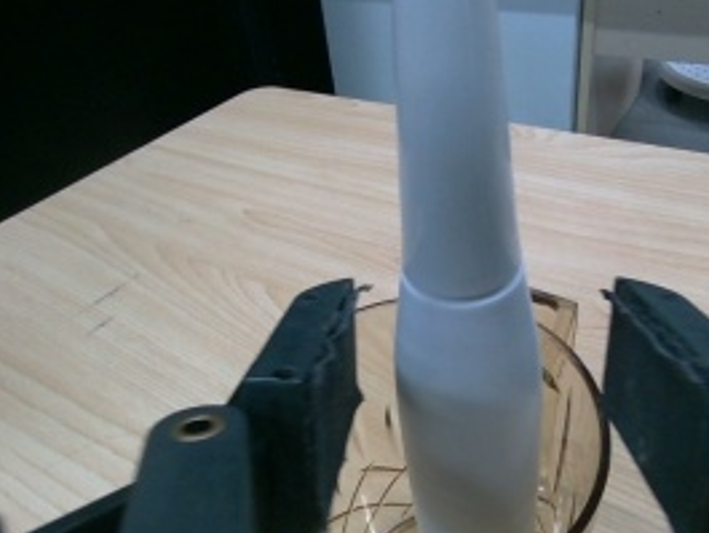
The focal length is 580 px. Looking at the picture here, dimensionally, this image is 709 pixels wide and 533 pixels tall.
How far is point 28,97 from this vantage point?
1198mm

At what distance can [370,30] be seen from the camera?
1492 mm

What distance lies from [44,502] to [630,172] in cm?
36.0

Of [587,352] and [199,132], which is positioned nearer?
[587,352]

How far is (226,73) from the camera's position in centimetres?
151.3

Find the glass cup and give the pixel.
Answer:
[370,470]

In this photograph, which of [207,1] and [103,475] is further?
[207,1]

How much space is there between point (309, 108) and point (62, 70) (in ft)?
2.970

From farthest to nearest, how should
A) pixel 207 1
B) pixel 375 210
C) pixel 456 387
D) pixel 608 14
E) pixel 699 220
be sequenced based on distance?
pixel 207 1
pixel 608 14
pixel 375 210
pixel 699 220
pixel 456 387

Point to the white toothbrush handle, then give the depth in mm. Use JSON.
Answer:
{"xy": [458, 298], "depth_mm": 92}

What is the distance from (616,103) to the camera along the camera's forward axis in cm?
153.0

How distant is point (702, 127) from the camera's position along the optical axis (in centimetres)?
150.4

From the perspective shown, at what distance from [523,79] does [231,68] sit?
70.1cm

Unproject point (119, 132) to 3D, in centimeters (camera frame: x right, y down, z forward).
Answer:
(-50.5, -29.0, 135.7)

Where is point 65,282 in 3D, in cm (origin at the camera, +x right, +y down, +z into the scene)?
(-16.9, 1.0, 37.1)

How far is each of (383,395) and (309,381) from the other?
0.093m

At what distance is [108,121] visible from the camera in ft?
4.369

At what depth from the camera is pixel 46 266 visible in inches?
15.34

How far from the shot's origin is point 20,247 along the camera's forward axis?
41.4 centimetres
